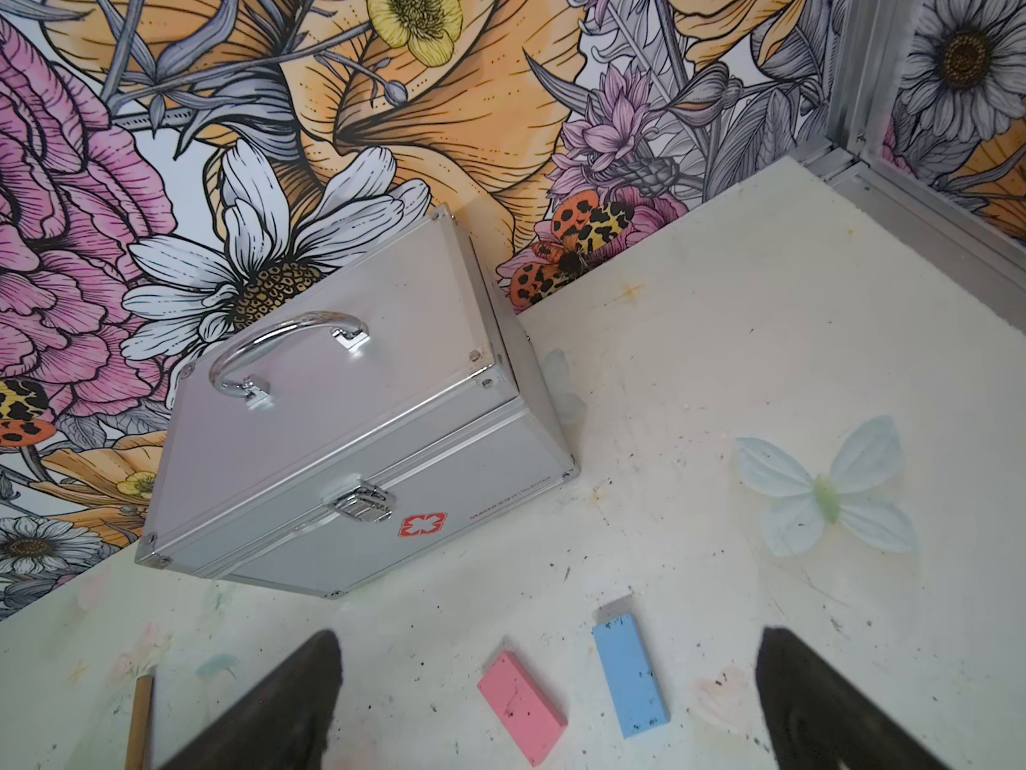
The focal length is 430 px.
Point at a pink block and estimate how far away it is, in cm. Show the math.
Position in the image: (534, 723)
Edge pixels: (503, 723), (541, 692)
Size in the image = sqrt((541 - 503)**2 + (723 - 692)**2) = 49 px
Physical size ~ 3.2 cm
Depth = focal length * physical size / size in the image = 430 * 3.2 / 49 = 28.1 cm
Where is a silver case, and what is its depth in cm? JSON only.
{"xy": [423, 415], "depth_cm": 24.2}
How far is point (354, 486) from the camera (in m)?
0.266
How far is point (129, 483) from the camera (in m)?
0.484
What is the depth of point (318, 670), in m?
0.083
